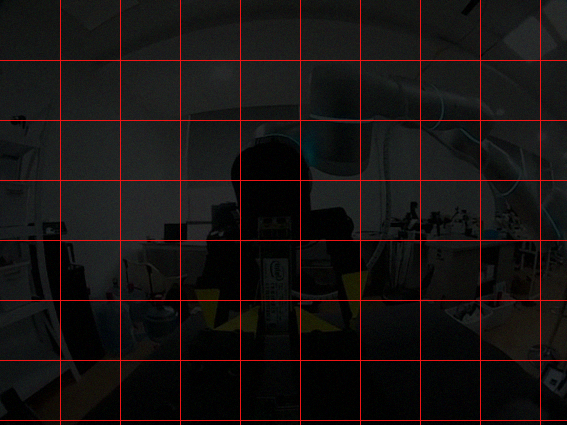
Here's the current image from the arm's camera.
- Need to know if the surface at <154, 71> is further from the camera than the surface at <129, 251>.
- Nope.
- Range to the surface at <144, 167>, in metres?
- About 2.45m.
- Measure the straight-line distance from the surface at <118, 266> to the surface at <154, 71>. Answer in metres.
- About 2.09m.
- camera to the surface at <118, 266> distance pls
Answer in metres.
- About 1.89m.
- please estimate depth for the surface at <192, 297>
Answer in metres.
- About 2.62m.
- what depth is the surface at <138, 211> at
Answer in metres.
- About 2.32m.
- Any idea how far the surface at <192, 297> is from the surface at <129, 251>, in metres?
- About 1.01m.
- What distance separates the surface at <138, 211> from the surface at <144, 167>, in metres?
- About 0.58m.
